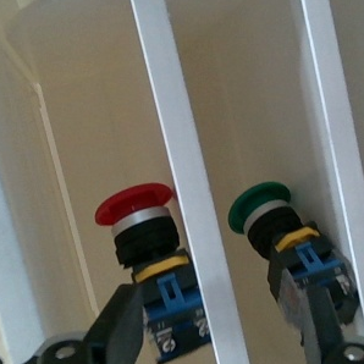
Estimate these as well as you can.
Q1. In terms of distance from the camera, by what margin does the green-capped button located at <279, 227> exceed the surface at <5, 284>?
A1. From the viewpoint, the green-capped button located at <279, 227> is farther than the surface at <5, 284> by approximately 7.5 cm.

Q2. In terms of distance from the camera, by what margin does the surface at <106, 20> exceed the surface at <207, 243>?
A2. From the viewpoint, the surface at <106, 20> is farther than the surface at <207, 243> by approximately 4.3 cm.

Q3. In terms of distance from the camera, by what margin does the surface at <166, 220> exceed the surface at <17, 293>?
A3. From the viewpoint, the surface at <166, 220> is farther than the surface at <17, 293> by approximately 6.4 cm.

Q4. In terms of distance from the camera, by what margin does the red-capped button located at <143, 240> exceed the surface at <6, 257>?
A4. From the viewpoint, the red-capped button located at <143, 240> is farther than the surface at <6, 257> by approximately 6.1 cm.

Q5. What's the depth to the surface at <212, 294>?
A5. The surface at <212, 294> is at a depth of 18.0 cm.

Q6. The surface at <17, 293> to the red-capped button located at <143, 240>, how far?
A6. The distance of the surface at <17, 293> from the red-capped button located at <143, 240> is about 6.9 cm.

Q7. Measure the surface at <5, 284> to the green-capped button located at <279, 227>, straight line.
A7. Measured in 3D, the distance from the surface at <5, 284> to the green-capped button located at <279, 227> is 13.0 cm.

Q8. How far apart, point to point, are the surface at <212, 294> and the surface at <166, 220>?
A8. The surface at <212, 294> and the surface at <166, 220> are 5.8 cm apart.

